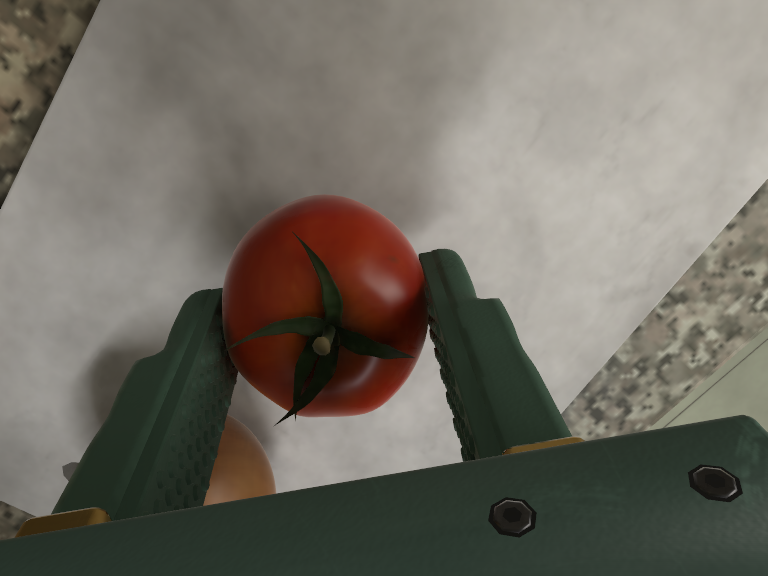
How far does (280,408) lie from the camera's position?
19.5 cm

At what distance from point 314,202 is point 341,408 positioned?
4.9 cm

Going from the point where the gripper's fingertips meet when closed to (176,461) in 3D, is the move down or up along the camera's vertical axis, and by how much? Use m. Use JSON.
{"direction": "down", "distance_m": 0.027}

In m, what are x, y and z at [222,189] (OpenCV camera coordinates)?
(-0.048, -0.030, 0.169)

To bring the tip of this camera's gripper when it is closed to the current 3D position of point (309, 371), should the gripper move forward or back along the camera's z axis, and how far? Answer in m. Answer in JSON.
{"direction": "back", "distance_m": 0.026}

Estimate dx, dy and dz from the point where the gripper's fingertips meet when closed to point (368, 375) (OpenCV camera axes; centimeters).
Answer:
(1.1, 1.6, -2.3)

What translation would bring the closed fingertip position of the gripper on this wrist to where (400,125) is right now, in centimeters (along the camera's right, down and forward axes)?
(2.0, -5.1, 1.3)

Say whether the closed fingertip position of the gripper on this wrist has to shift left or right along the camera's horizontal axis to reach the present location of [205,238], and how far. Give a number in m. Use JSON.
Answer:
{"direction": "left", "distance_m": 0.040}

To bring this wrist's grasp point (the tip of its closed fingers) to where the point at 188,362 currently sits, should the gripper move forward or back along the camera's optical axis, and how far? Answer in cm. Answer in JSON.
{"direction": "back", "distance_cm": 3.4}

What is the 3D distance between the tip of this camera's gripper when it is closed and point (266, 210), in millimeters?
40

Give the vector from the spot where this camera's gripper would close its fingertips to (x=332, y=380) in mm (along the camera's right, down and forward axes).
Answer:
(3, 17, -24)

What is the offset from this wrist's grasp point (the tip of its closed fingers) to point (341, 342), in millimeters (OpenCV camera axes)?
(5, 9, -25)

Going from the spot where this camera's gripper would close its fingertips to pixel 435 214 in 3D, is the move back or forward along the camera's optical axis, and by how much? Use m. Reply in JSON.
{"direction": "forward", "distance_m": 0.023}

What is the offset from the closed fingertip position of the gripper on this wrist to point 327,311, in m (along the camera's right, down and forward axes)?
(0.003, 0.001, -0.029)

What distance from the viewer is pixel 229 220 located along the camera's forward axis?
0.172m

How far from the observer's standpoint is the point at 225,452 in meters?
0.164

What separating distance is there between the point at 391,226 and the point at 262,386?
4.8 centimetres

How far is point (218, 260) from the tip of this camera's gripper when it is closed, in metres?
0.046

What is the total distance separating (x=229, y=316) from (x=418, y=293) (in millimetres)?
44

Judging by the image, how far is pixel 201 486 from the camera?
0.359ft
